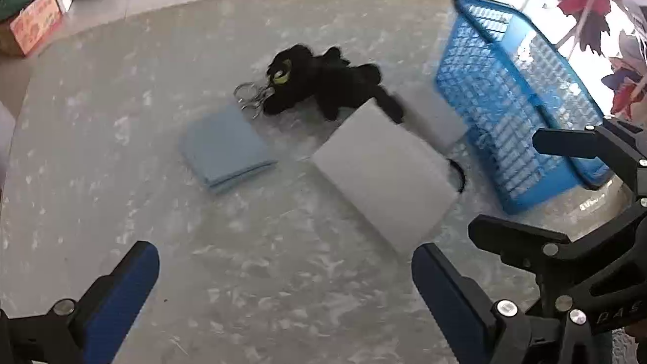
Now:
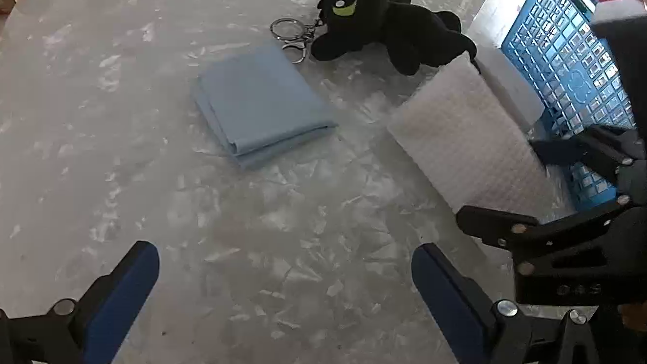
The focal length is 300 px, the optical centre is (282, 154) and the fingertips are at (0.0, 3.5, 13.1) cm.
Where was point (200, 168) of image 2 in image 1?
[188, 195]
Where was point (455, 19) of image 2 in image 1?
[375, 69]
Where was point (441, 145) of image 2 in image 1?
[350, 171]
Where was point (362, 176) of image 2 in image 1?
[296, 195]
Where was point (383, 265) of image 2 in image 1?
[312, 256]
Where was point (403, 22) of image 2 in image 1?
[326, 81]
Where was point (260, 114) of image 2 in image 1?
[225, 158]
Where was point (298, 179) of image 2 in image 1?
[251, 200]
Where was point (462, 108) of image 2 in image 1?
[367, 142]
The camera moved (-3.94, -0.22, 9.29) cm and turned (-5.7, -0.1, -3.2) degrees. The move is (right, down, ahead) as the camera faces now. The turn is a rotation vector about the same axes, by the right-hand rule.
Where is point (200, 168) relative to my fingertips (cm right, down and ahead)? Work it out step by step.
Same point in image 1: (188, 195)
Lens distortion: too large to triangulate
Depth by eye ≈ 17.7 cm
Right of the camera ≈ -5.0 cm
Down from the camera ≈ 0.8 cm
From the fingertips = (right, down, depth) − fingertips = (-5.0, 0.8, 17.7) − (0.0, 3.5, 13.1) = (-5.0, -2.7, 4.6) cm
If I closed now, would that point be between the fingertips? no
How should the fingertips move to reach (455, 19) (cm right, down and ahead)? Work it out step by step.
Same point in image 1: (375, 69)
Lens distortion: too large to triangulate
Depth by eye ≈ 20.5 cm
Right of the camera ≈ 14.8 cm
Down from the camera ≈ -11.5 cm
From the fingertips = (right, down, depth) − fingertips = (14.8, -11.5, 20.5) − (0.0, 3.5, 13.1) = (14.8, -15.0, 7.4) cm
If I closed now, would that point be between the fingertips? no
